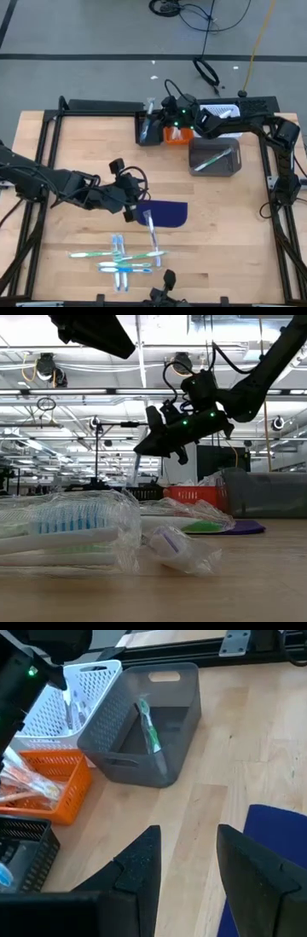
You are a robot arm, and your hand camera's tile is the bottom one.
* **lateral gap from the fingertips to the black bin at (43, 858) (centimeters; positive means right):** -16
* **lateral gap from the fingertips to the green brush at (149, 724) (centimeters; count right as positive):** -3
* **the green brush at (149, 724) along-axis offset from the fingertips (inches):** 15
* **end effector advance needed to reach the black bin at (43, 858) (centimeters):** 21
